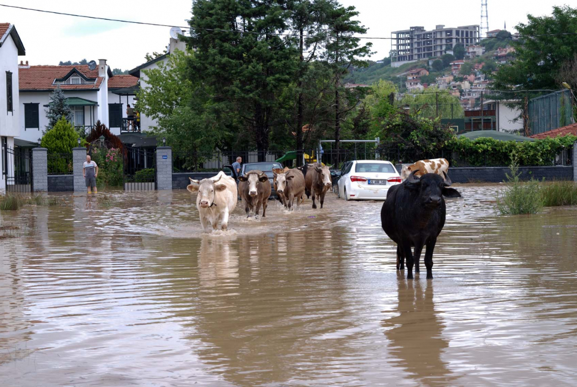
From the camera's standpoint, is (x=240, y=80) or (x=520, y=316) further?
(x=240, y=80)

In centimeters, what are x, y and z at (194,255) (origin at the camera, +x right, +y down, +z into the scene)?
(-157, 103, 1246)

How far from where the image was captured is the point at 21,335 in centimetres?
681

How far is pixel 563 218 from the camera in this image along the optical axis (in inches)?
685

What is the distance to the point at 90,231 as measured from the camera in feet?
55.9

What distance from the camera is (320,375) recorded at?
5.50m

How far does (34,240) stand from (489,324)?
10.8 meters

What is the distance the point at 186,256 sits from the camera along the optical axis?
12309 millimetres

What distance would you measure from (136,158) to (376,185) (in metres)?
35.9

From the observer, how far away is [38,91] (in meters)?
60.0

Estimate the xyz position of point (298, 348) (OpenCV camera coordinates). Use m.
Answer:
(0.09, 1.30, 6.25)

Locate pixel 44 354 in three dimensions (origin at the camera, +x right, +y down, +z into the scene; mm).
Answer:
(-2019, 1327, 6159)

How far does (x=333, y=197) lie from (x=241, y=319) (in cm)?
2228

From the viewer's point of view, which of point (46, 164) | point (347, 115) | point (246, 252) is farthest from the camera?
point (347, 115)

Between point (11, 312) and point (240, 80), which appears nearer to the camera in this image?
point (11, 312)

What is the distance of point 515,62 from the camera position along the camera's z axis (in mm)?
68976

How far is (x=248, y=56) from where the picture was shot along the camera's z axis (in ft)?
131

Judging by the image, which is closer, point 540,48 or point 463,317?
point 463,317

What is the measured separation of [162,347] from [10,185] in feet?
113

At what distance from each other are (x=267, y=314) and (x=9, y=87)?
1280 inches

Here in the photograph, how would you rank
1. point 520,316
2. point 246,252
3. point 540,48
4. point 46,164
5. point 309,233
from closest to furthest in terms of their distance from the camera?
point 520,316
point 246,252
point 309,233
point 46,164
point 540,48

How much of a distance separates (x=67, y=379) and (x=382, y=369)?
2.34 metres

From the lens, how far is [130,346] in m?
6.36
